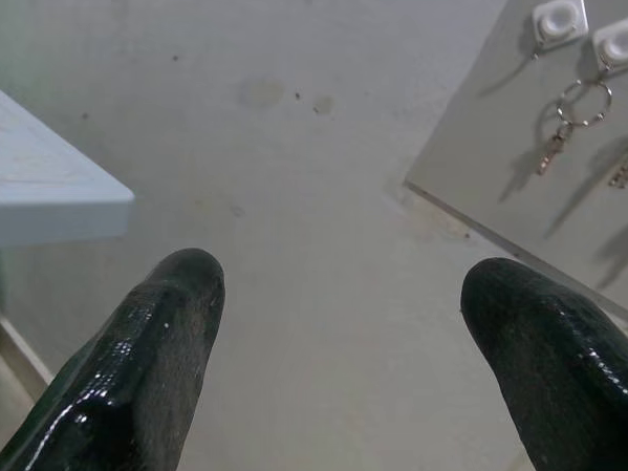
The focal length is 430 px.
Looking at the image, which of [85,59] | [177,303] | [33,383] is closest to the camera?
[177,303]

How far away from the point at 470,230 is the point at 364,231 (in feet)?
0.421

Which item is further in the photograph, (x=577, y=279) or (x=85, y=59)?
(x=85, y=59)

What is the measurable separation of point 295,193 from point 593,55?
0.362 m

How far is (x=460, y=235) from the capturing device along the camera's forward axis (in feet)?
1.554

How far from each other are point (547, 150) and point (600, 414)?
0.420 meters

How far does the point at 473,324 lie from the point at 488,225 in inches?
15.29

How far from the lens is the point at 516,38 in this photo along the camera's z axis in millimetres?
425

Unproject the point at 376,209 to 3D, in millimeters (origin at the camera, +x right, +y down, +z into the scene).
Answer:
(78, -32, 524)

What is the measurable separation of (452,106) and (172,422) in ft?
1.528

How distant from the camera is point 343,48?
0.531 m

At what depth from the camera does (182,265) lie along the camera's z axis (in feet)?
0.299

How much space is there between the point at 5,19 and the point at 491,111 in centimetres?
103.9

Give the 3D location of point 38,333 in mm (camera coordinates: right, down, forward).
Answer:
(-618, 219, 948)

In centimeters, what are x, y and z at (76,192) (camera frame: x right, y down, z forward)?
(-24.2, -4.3, 43.1)

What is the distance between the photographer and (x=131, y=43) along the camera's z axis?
771 mm

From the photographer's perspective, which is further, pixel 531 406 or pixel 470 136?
pixel 470 136

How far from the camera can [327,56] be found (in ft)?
1.782

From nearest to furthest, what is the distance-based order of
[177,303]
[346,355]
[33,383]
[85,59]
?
[177,303]
[346,355]
[85,59]
[33,383]

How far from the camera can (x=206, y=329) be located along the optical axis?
3.52 inches

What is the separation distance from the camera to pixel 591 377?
0.201 ft

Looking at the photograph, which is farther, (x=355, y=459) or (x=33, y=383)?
(x=33, y=383)

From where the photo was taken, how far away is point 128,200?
0.469 meters
